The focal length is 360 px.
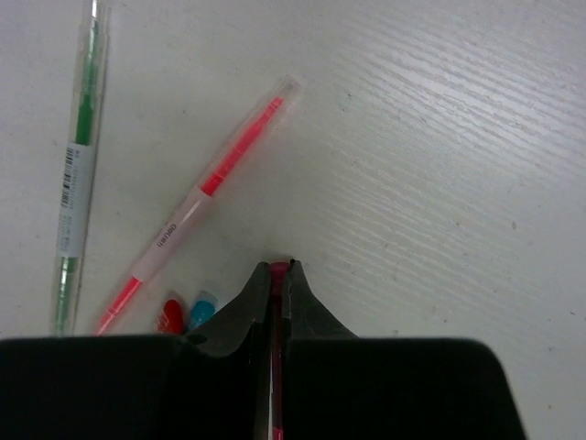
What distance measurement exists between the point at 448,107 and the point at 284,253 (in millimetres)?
83

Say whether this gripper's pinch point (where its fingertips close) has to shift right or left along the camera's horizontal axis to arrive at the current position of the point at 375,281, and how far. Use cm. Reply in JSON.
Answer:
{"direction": "right", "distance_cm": 3.8}

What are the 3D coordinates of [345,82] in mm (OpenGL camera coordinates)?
(19, 51, -132)

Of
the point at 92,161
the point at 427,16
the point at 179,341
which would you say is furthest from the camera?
the point at 92,161

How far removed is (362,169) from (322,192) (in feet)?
0.058

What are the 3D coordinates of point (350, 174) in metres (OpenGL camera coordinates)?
(0.021, 0.018, -0.139)

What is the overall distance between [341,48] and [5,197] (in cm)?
15.3

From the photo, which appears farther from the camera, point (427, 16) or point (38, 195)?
point (38, 195)

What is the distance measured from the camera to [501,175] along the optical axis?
0.135 meters

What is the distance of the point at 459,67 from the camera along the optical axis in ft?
0.419

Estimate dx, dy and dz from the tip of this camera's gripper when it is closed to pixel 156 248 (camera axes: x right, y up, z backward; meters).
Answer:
(-0.052, 0.008, 0.000)

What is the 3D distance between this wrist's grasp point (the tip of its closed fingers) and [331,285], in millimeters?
22

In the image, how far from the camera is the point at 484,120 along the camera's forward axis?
0.429 ft

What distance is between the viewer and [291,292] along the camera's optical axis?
0.105 meters

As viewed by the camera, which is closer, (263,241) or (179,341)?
(179,341)

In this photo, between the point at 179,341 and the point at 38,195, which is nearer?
the point at 179,341

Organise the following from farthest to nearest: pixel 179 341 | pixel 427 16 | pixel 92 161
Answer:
pixel 92 161 → pixel 427 16 → pixel 179 341

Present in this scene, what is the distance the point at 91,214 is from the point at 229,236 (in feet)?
0.198

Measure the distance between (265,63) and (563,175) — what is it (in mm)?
118

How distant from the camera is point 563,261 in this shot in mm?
140

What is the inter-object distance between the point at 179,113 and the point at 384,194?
8.5cm

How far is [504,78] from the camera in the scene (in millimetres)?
127

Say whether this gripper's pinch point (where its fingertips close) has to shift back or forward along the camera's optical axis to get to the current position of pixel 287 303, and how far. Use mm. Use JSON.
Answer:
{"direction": "back", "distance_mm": 52}

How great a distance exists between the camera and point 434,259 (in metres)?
0.144

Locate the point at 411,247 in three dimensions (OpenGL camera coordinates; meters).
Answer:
(0.046, -0.010, -0.144)

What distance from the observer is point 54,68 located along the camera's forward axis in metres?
0.139

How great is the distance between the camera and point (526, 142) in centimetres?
13.1
